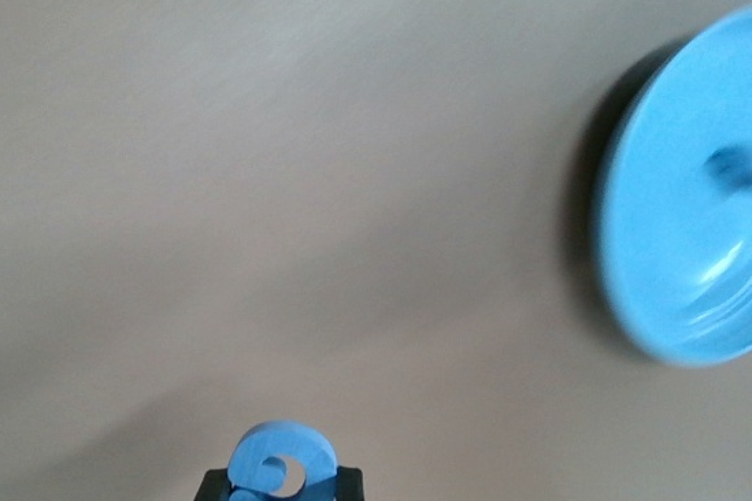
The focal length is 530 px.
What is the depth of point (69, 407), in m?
0.235
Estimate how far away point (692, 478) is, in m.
0.381
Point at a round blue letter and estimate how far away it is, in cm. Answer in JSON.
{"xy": [280, 475], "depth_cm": 14.9}
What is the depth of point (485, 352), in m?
0.298
